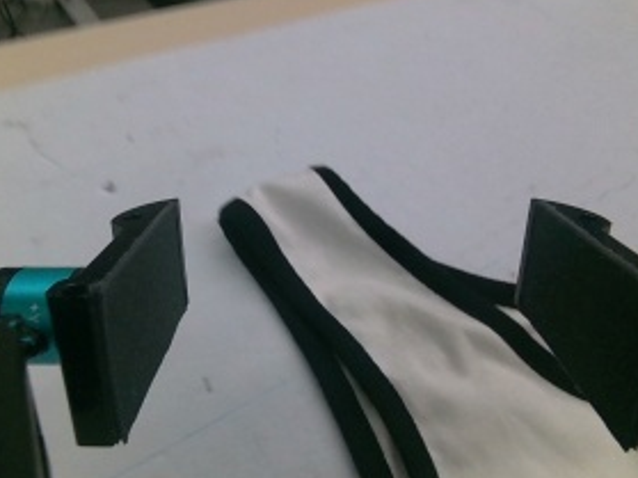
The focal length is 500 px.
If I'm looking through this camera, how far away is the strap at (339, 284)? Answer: The strap at (339, 284) sits about 7.8 in away.
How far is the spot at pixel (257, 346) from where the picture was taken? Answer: 7.0 in, roughly.
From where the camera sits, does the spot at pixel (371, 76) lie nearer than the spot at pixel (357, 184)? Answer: No
